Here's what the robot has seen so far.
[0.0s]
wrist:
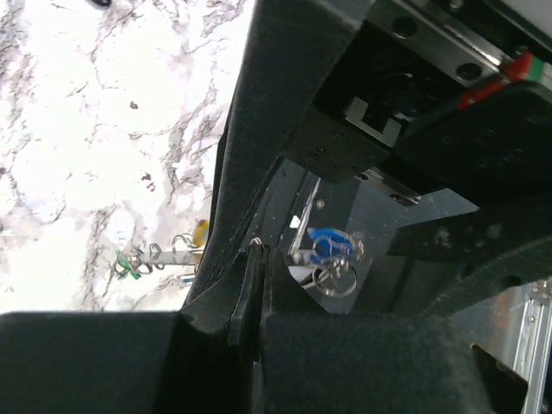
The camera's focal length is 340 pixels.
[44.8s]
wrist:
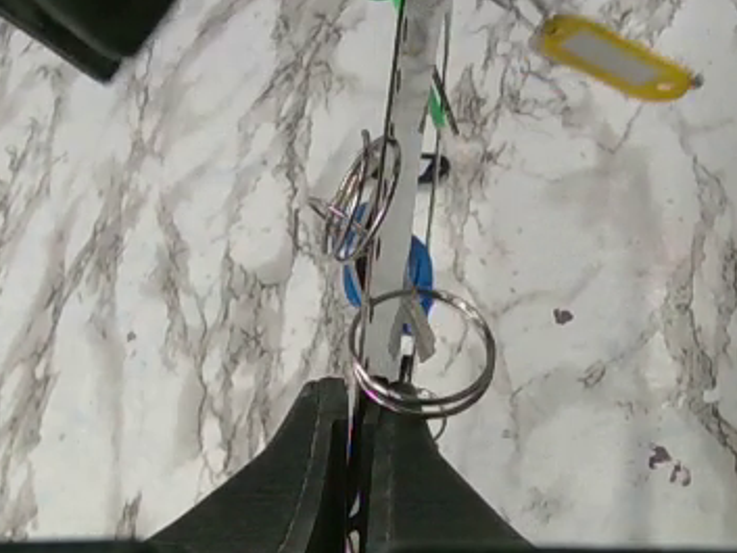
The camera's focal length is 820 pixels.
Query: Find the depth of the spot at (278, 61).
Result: 557 mm
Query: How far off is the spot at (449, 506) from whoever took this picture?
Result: 87 mm
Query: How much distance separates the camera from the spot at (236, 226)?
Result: 511 mm
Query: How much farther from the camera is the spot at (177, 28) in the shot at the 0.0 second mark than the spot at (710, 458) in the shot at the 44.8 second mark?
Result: 68 mm
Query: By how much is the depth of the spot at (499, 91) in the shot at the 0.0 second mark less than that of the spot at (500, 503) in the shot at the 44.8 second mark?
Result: 278 mm
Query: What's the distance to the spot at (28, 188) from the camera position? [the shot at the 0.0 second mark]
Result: 317 mm
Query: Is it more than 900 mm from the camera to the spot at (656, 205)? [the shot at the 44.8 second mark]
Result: No
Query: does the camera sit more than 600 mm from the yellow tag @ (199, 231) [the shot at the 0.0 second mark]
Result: No
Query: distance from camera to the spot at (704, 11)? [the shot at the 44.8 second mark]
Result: 411 mm
